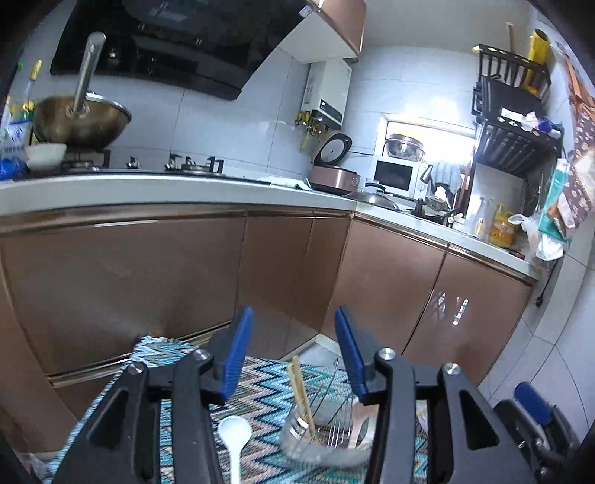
**Find the distance between the mat at pixel (260,387) and the camera. In mm, please. Just the number.**
370

**Which of the surface at (463,253) and the surface at (129,115) is the camera farther from?**
surface at (463,253)

**Which one's further back, the surface at (162,94) or the surface at (292,371)?**
surface at (162,94)

**Where along the depth axis is the loose white spoon at pixel (234,439), counting from the camera? In mm, please. Just the number.**
245

